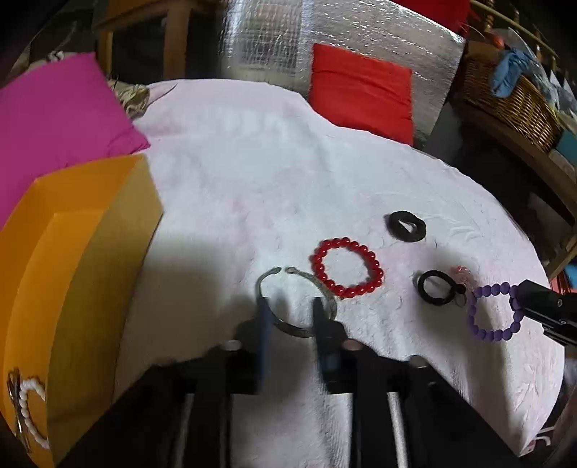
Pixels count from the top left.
> Work out whether the surface at 344,104 or the surface at 427,287 is the more distant one.
surface at 344,104
> Compute the norm of the vector from the surface at 427,287 to the surface at 455,264. Use centimetres. Round it.
7
> Tell me the distance between the camera and the surface at 251,91. Use centimetres. Round it.
43
> Is the distance from the camera to the surface at 439,174 greater than the distance to the surface at 455,264?
yes
> Which is the far one, the surface at 442,316 or the surface at 128,226?
surface at 442,316
